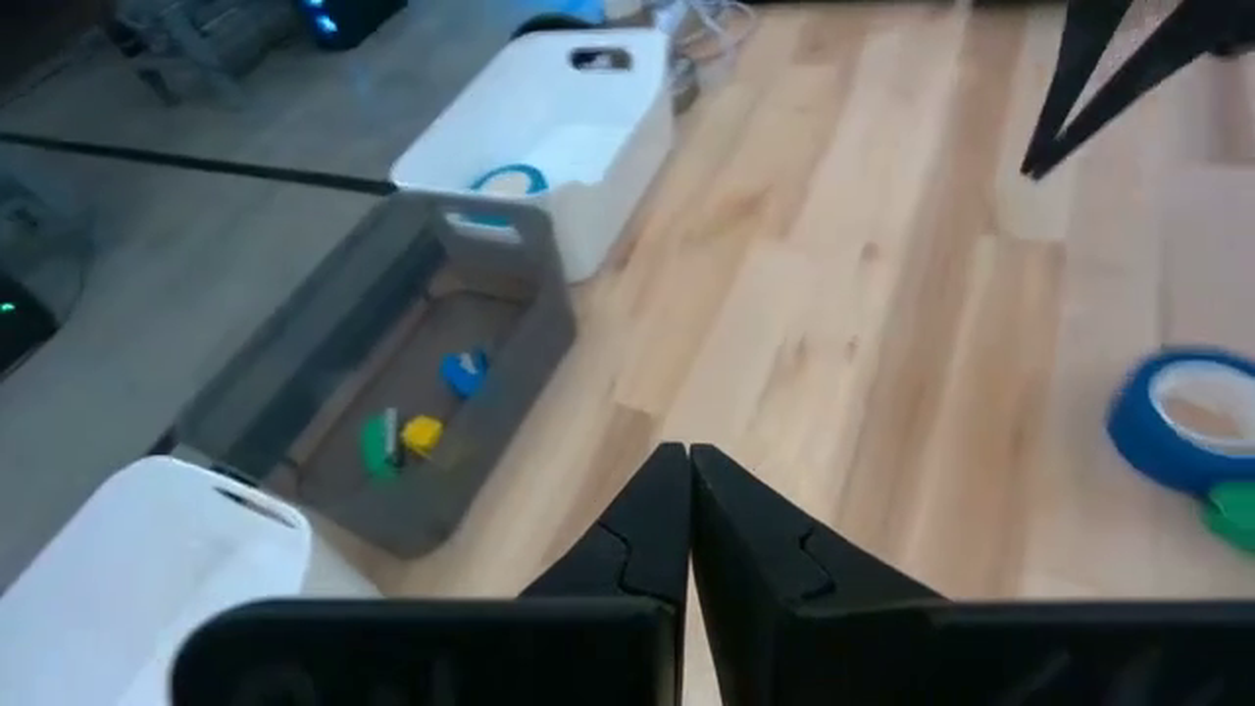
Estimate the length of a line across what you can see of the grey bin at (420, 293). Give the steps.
True span ≈ 16.0 cm
Edge pixels: (298, 288), (519, 427)
Span in pixels = √((519 − 298)² + (427 − 288)²) = 261 px
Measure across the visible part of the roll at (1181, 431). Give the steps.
True span ≈ 6.4 cm
Edge pixels: (1181, 348), (1181, 491)
Span in pixels = 491 − 348 = 143 px
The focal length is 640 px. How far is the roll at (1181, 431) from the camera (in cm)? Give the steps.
Depth = focal length × true span ÷ span in pixels = 640 × 6.4 ÷ 143 = 28.6 cm
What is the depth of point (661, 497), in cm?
8.2
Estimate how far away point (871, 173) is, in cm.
43.3
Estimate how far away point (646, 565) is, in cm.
6.4
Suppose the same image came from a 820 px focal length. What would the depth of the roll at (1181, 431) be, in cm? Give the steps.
Depth = focal length × true span ÷ span in pixels = 820 × 6.4 ÷ 143 = 36.7 cm
